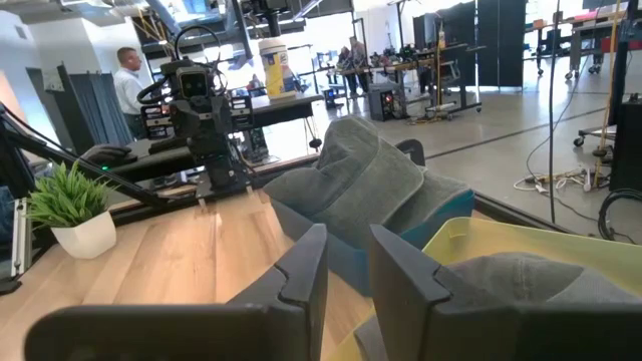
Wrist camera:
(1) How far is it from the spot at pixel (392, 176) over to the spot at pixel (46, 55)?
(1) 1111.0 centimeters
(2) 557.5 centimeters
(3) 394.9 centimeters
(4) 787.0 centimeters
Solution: 2
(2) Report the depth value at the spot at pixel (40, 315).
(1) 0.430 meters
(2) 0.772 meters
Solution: 1
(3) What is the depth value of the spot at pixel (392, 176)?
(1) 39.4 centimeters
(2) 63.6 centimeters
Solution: 1
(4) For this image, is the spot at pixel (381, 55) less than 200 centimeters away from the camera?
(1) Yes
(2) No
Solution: 2
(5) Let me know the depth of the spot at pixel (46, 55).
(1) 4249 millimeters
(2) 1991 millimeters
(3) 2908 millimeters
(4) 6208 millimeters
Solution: 1
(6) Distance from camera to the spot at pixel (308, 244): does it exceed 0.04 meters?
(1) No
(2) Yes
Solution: 2
